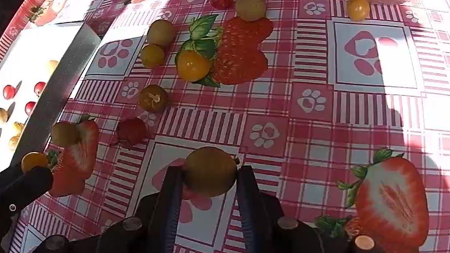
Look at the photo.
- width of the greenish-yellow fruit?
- around 1.0in
